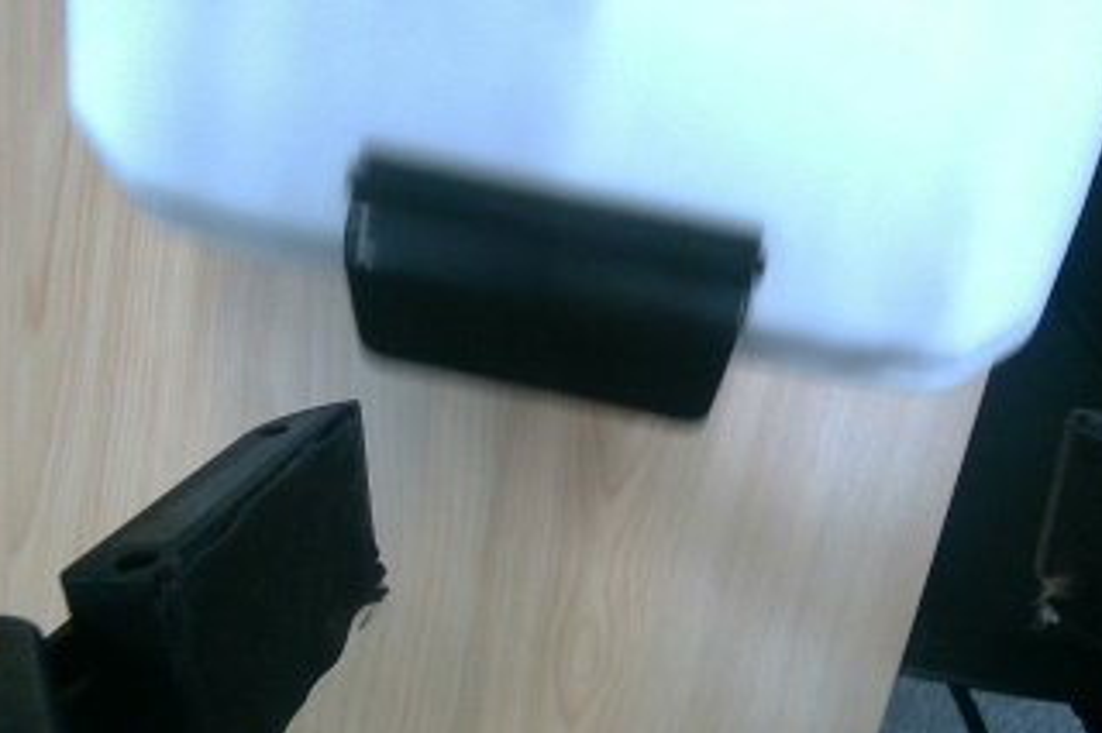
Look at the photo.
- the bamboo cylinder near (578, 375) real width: not in this picture
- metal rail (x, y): metal rail not found
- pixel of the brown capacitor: no brown capacitor visible
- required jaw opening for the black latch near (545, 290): 1.4 inches
